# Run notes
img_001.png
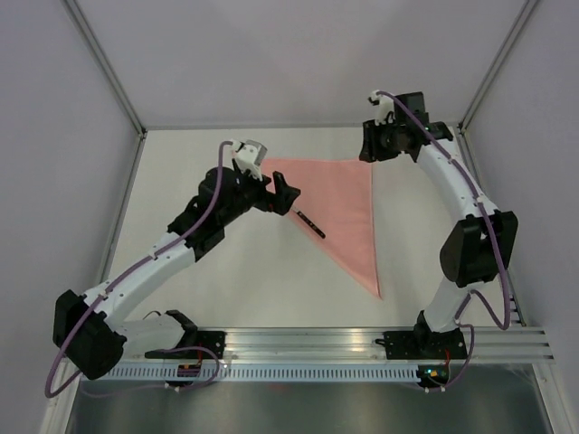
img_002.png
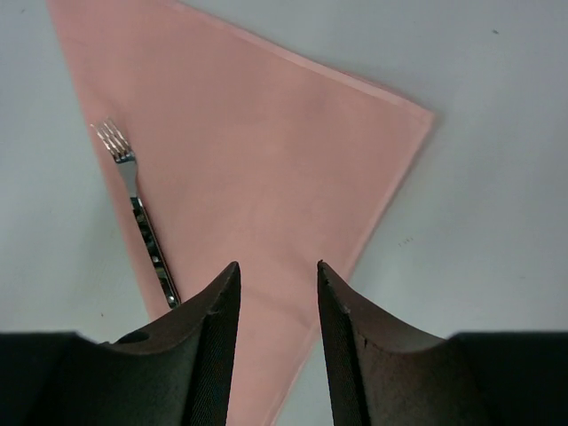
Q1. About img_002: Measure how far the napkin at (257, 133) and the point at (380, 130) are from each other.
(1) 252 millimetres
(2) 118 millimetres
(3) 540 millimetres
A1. 2

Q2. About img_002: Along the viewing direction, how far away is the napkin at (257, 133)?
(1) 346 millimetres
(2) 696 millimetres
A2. 1

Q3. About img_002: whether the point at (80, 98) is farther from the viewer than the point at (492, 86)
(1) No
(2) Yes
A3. 2

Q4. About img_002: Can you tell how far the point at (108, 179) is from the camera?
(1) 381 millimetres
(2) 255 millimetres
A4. 1

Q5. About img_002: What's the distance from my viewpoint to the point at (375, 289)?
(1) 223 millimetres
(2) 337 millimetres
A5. 2

